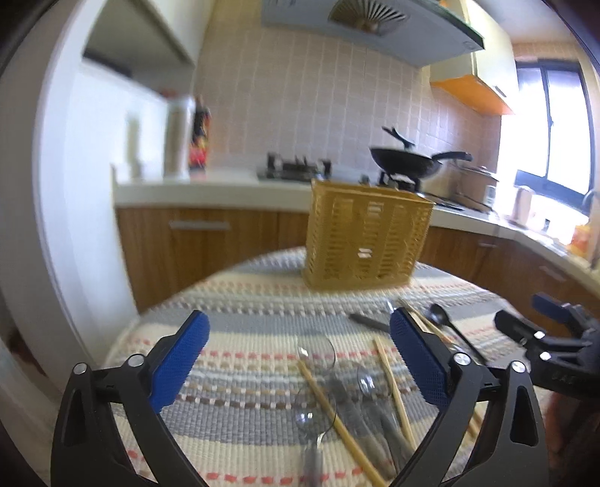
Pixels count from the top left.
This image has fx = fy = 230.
Tell me if pixel (335,223) is nearer to the camera than 120 millimetres.
a. No
b. Yes
a

Is pixel (233,69) nearer the camera than pixel (487,214) is?
a. Yes
b. No
a

What's the z-distance of pixel (452,148) from the camera?
a. 1110 millimetres
b. 331 millimetres
c. 181 millimetres
d. 607 millimetres
a

what depth is pixel (248,76) at
a. 806 millimetres
b. 403 millimetres
a

Any idea how far pixel (408,73) is from pixel (365,308)?
a. 1306 millimetres
b. 648 millimetres
c. 920 millimetres
a

How far into the scene is pixel (365,308), counting from the camera?
a. 300 millimetres
b. 425 millimetres
c. 212 millimetres
a

